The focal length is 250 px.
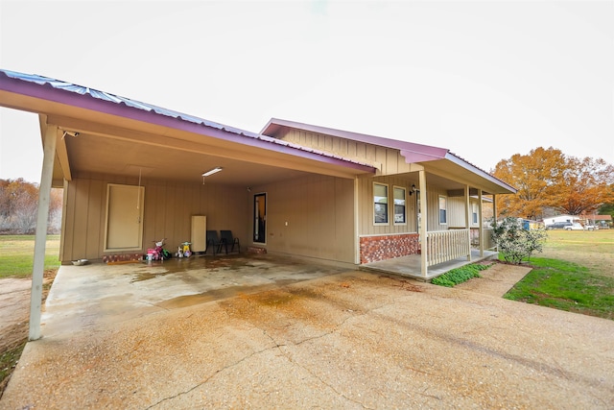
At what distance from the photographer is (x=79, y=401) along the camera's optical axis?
1675 mm

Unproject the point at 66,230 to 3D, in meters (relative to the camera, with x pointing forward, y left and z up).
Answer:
(6.69, 6.44, -0.69)

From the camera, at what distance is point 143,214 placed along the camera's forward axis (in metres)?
7.92

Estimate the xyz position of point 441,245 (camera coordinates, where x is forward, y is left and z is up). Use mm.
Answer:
(5988, -3234, -967)

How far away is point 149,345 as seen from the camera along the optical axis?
2.43 m

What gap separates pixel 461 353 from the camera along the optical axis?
2.32 metres

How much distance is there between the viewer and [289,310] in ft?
11.1

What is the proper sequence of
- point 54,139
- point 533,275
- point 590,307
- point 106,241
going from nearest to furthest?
point 54,139 → point 590,307 → point 533,275 → point 106,241

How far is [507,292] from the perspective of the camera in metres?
4.50

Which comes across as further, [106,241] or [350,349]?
[106,241]

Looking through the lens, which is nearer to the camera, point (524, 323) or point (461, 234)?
point (524, 323)

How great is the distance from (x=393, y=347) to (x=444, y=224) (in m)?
9.27

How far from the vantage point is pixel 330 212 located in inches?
271

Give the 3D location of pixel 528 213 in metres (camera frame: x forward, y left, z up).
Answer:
(25.95, -22.99, -0.90)

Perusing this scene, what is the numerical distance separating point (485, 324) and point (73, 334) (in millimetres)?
4675

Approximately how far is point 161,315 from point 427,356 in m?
3.09

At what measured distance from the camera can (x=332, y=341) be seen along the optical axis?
8.33ft

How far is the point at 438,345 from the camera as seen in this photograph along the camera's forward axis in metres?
2.48

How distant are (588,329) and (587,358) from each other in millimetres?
971

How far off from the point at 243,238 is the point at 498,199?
97.3ft

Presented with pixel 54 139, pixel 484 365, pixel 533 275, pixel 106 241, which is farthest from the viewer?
pixel 106 241

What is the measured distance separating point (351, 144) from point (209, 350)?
18.9ft

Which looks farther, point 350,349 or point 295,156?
point 295,156
